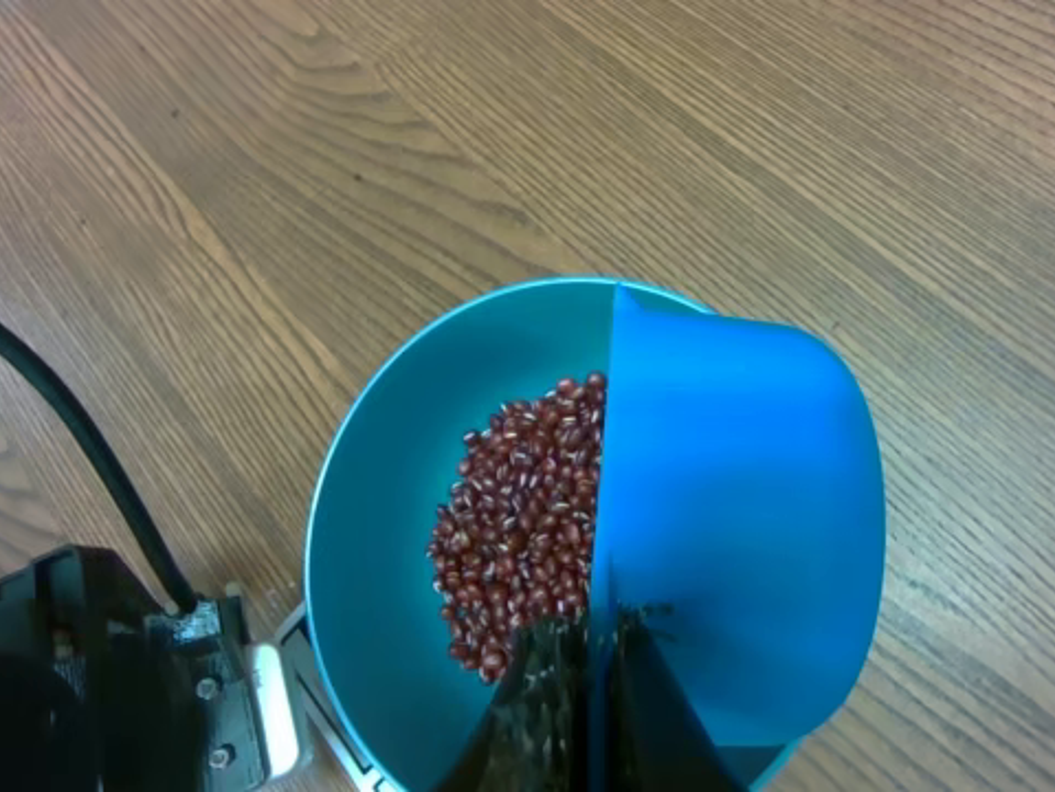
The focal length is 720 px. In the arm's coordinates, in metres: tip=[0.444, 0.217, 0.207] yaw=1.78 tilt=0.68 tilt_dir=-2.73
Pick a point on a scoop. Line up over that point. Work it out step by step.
Scoop: at (735, 518)
Spot straight below the gripper: (691, 592)
Offset right in the image ~ 0.018 m
Offset up in the image ~ 0.019 m
Image right, in the arm's axes = (cos(yaw), sin(yaw)) = (cos(1.78), sin(1.78)) = (-0.208, 0.978)
Image up, in the arm's axes = (-sin(yaw), cos(yaw)) = (-0.978, -0.208)
Move = offset right * image right + offset up * image up = 0.018 * (-0.208, 0.978) + 0.019 * (-0.978, -0.208) = (-0.022, 0.014) m
Goal = tip + move = (0.444, 0.217) + (-0.022, 0.014) = (0.422, 0.231) m
Length of the move = sqrt((-0.022)**2 + 0.014**2) = 0.026 m
Lined up before moving (within 0.02 m)? 0.026 >= 0.02, so no
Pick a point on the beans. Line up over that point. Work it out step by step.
Beans: at (526, 529)
Spot straight below the gripper: (691, 592)
Offset right in the image ~ -0.055 m
Offset up in the image ~ 0.024 m
Image right, in the arm's axes = (cos(yaw), sin(yaw)) = (cos(1.78), sin(1.78)) = (-0.208, 0.978)
Image up, in the arm's axes = (-sin(yaw), cos(yaw)) = (-0.978, -0.208)
Move = offset right * image right + offset up * image up = -0.055 * (-0.208, 0.978) + 0.024 * (-0.978, -0.208) = (-0.012, -0.059) m
Goal = tip + move = (0.444, 0.217) + (-0.012, -0.059) = (0.432, 0.158) m
Length of the move = sqrt((-0.012)**2 + (-0.059)**2) = 0.060 m
Lined up before moving (within 0.02 m)? 0.060 >= 0.02, so no
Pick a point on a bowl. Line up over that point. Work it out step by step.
Bowl: at (385, 449)
Spot straight below the gripper: (691, 592)
Offset right in the image ~ -0.102 m
Offset up in the image ~ 0.050 m
Image right, in the arm's axes = (cos(yaw), sin(yaw)) = (cos(1.78), sin(1.78)) = (-0.208, 0.978)
Image up, in the arm's axes = (-sin(yaw), cos(yaw)) = (-0.978, -0.208)
Move = offset right * image right + offset up * image up = -0.102 * (-0.208, 0.978) + 0.050 * (-0.978, -0.208) = (-0.028, -0.110) m
Goal = tip + move = (0.444, 0.217) + (-0.028, -0.110) = (0.416, 0.107) m
Length of the move = sqrt((-0.028)**2 + (-0.110)**2) = 0.114 m
Lined up before moving (within 0.02 m)? 0.114 >= 0.02, so no
